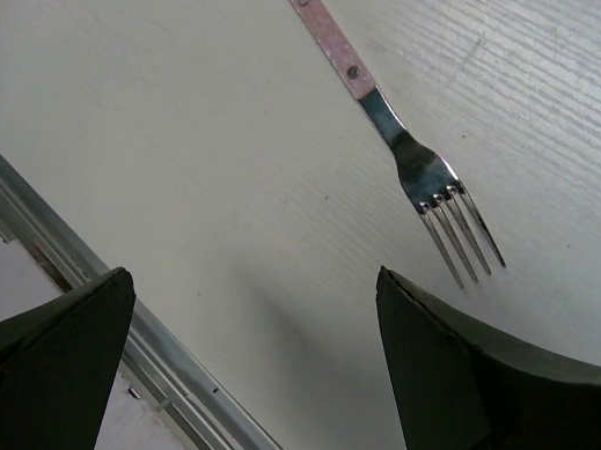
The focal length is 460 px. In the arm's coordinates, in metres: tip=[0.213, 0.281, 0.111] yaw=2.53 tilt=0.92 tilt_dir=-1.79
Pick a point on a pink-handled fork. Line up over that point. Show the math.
Pink-handled fork: at (389, 130)
Where the gripper would land: (345, 251)
Gap right in the image ≈ 0.023 m
Gap up in the image ≈ 0.061 m
Image right, in the arm's axes = (cos(yaw), sin(yaw)) = (cos(2.53), sin(2.53)) = (-0.819, 0.574)
Image up, in the arm's axes = (-sin(yaw), cos(yaw)) = (-0.574, -0.819)
Move = gap right · image right + gap up · image up = 0.023 · (-0.819, 0.574) + 0.061 · (-0.574, -0.819) = (-0.054, -0.037) m
Goal = tip + move = (0.213, 0.281) + (-0.054, -0.037) = (0.159, 0.244) m
Length of the move = √((-0.054)² + (-0.037)²) = 0.065 m
Already lined up (within 0.02 m)? 0.065 ≥ 0.02, so no
